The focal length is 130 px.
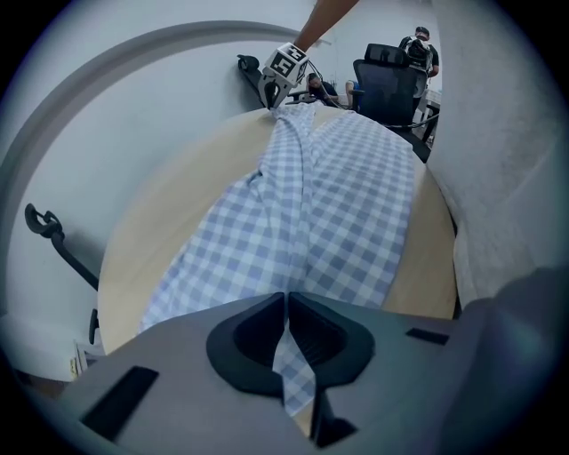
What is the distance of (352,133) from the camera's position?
0.721 ft

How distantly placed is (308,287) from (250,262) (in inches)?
2.23

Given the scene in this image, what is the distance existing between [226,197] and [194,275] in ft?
0.30

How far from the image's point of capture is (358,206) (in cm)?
13.8

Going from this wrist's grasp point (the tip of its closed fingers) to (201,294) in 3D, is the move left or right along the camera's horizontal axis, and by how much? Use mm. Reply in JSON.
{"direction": "left", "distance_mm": 88}

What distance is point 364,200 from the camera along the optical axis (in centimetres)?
14.1

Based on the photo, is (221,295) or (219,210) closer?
(221,295)

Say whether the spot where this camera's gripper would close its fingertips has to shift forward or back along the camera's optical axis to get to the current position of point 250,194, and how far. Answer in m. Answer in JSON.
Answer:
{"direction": "forward", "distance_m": 0.042}

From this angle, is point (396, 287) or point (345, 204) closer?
point (396, 287)

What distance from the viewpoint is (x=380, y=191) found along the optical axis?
142mm

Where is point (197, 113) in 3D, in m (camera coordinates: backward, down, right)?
(-0.710, -0.836, -0.648)

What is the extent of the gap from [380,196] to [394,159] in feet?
0.32

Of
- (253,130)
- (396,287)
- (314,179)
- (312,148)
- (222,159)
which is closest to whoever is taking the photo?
(396,287)

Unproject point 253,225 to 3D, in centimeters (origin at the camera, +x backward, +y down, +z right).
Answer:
(-13.5, -0.1, -3.2)

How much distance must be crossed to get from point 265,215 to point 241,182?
0.06m

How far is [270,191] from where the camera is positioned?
5.92 inches

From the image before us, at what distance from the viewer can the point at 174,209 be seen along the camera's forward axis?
0.727 feet

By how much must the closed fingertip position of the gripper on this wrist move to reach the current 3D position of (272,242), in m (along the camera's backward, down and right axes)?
(-0.015, -0.039, -0.020)

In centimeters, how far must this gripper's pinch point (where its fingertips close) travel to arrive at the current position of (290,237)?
4.6

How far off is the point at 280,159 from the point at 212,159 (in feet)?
0.70

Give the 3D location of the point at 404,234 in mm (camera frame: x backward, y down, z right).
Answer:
(-112, 8, 121)

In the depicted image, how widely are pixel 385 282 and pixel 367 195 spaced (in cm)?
9.7

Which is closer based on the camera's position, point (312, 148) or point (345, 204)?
point (345, 204)

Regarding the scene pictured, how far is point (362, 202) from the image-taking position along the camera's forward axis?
140mm

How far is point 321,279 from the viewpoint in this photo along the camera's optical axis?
0.11 meters

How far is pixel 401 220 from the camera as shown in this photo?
0.12 metres

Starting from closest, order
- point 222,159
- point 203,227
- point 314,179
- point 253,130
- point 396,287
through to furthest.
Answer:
point 396,287 < point 203,227 < point 314,179 < point 222,159 < point 253,130
